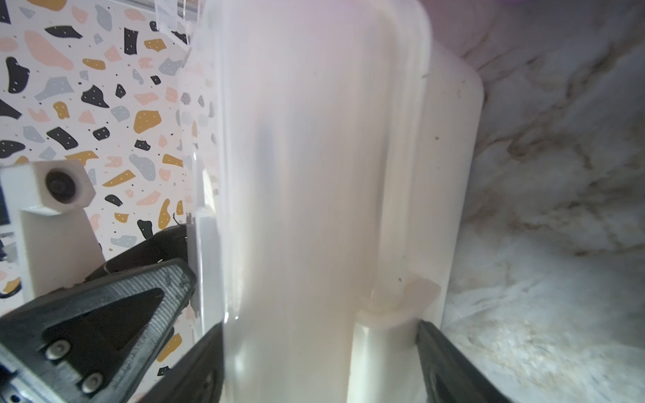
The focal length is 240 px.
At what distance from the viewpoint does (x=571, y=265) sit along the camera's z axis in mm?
102

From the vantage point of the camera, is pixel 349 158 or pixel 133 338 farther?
pixel 133 338

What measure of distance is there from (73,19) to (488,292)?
2.610 feet

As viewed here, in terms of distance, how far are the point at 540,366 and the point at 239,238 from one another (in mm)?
150

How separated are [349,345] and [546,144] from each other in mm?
117

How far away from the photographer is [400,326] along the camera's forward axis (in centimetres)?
8.3

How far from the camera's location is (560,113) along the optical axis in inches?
3.98

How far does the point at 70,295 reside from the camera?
105 mm

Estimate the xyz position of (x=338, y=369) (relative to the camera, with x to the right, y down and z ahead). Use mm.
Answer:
(6, 55, 83)

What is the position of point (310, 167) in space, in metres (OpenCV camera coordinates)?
(-0.003, -0.009, 0.066)

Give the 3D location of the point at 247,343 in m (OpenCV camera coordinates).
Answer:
(-0.025, 0.043, 0.078)

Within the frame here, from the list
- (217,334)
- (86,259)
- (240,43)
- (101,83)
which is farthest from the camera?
(101,83)

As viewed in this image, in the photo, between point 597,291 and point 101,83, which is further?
point 101,83

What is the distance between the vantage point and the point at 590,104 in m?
0.094

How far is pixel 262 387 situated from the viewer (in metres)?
0.080

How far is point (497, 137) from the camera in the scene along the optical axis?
0.120 metres

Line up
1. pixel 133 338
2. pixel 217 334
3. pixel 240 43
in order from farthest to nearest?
pixel 133 338 > pixel 217 334 > pixel 240 43

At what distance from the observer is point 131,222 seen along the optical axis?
0.535 meters

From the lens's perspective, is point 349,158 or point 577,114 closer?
point 349,158

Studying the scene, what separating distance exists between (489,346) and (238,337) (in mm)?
135

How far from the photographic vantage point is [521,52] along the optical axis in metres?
0.110

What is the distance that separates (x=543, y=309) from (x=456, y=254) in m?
0.043

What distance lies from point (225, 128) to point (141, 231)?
62.6 cm
